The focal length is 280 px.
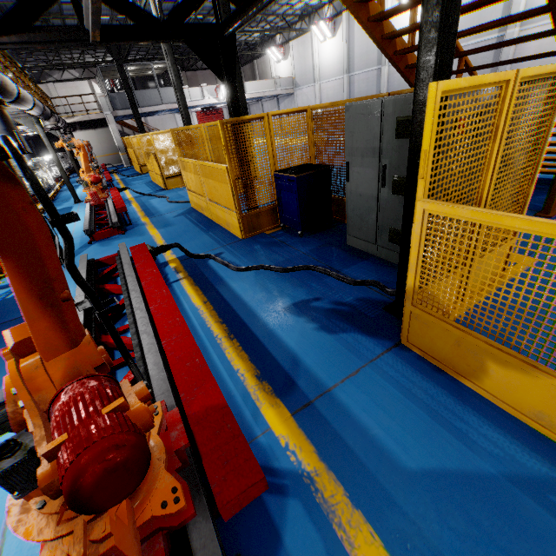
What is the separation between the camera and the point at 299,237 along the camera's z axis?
565 centimetres

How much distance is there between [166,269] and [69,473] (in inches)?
177

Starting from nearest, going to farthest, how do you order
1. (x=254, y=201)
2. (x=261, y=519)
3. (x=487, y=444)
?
(x=261, y=519)
(x=487, y=444)
(x=254, y=201)

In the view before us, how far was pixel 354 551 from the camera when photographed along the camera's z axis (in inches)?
63.4

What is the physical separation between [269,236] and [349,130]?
2.57 metres

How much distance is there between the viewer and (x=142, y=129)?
2127cm

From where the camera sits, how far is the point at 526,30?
13.8 meters

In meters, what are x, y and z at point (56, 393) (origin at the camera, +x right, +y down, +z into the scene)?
(-1.06, 0.55, 1.33)

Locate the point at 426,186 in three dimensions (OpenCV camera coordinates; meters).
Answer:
(1.12, -0.70, 2.11)

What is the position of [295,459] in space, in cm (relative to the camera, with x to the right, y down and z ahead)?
(13, 136, 208)

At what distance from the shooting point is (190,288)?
448 centimetres

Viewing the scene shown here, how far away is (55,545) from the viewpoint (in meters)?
1.22

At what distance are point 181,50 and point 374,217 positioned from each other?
3611 cm

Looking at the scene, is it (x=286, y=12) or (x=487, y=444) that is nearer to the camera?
(x=487, y=444)

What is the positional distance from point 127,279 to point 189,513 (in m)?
3.50

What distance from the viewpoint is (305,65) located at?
27016 mm

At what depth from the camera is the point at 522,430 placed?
2.03 m

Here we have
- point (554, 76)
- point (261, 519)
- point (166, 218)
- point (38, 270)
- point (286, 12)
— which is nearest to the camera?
point (38, 270)

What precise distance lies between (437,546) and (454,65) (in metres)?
23.1

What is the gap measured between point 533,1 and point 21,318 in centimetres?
2305

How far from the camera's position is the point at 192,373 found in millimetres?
2131

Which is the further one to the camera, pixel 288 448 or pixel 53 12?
pixel 53 12

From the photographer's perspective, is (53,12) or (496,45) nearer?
(496,45)
